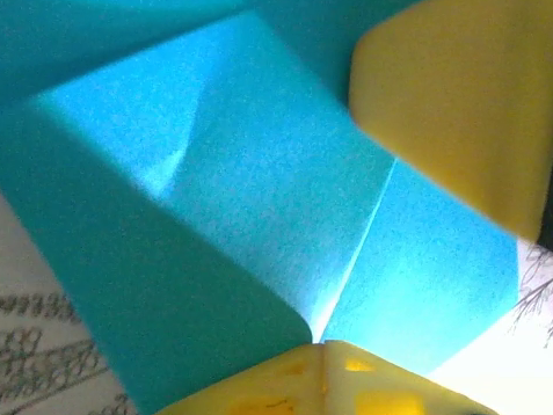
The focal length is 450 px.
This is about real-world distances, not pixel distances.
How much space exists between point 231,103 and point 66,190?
0.03 meters

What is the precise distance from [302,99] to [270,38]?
11 mm

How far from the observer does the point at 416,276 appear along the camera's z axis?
0.10m

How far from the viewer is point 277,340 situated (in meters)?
0.09

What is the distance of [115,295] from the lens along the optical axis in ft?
0.23

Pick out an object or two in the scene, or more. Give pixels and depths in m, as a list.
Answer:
- paper [255,179]: 0.075 m

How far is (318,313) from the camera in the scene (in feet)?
0.30

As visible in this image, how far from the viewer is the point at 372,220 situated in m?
0.09

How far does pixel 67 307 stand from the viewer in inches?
2.67

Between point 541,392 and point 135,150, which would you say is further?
point 541,392

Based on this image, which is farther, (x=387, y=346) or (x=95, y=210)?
(x=387, y=346)

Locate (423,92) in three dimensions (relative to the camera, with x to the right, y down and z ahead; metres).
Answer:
(0.020, -0.016, 0.060)

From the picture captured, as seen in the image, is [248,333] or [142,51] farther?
[248,333]

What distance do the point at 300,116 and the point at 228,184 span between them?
0.02m

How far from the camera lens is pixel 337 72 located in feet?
0.25

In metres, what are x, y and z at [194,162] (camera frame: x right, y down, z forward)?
(-0.012, -0.007, 0.070)

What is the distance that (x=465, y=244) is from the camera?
107 millimetres
